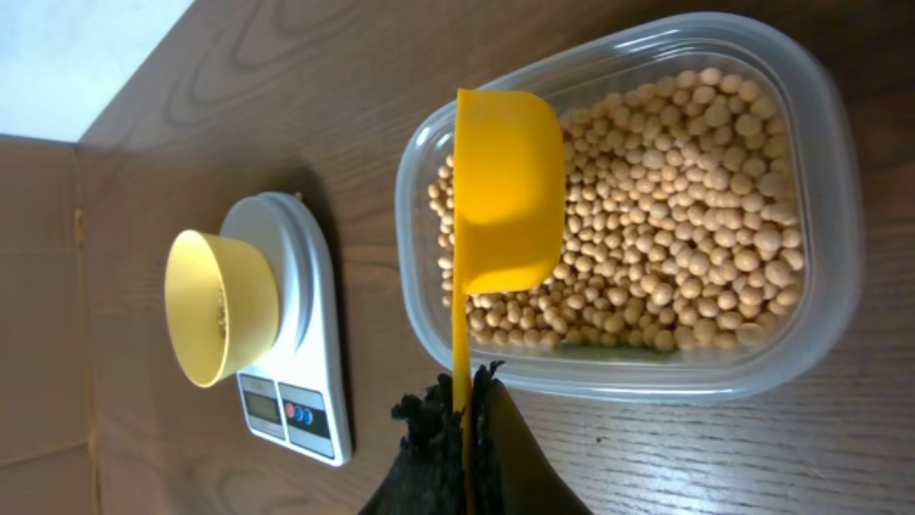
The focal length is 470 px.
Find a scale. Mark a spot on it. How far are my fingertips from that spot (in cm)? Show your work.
Where the fingertips would meet: at (452, 425), depth ≈ 9.5 cm
Scale: at (290, 385), depth ≈ 38.1 cm
Forward = object depth - fingertip depth = 38.1 - 9.5 = 28.6 cm
Right of the fingertips ≈ -13.3 cm
Down from the fingertips ≈ 7.3 cm
Distance = √(forward² + right² + down²) = √(28.6² + (-13.3)² + 7.3²) = 32.4 cm
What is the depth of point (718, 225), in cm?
15.1
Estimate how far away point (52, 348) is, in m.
0.884
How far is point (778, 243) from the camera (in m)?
0.135
